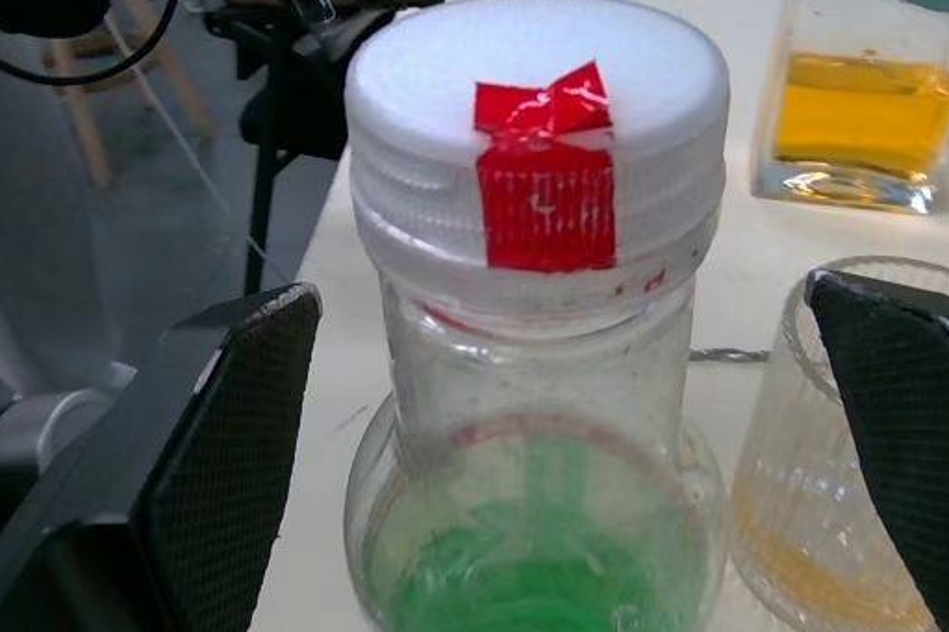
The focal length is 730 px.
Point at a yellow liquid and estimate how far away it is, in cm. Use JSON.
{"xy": [853, 112], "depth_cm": 35.0}
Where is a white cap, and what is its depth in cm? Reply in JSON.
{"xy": [416, 143], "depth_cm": 5.9}
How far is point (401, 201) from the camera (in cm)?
6.2
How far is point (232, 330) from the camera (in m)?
0.076
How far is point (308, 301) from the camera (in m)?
0.100
